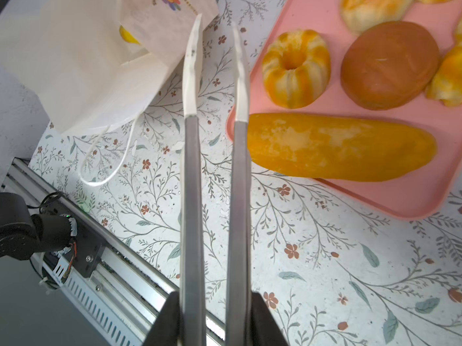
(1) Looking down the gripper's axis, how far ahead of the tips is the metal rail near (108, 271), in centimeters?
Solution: 21.8 cm.
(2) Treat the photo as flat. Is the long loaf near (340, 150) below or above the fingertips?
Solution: The long loaf near (340, 150) appears above the fingertips in the photo.
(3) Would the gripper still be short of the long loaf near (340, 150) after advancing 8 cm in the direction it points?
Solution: yes
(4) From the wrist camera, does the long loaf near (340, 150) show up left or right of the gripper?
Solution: Going by the photo, right.
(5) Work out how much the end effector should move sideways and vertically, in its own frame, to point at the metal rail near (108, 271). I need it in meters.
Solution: It's 0.188 m left and 0.221 m down in the gripper's frame.
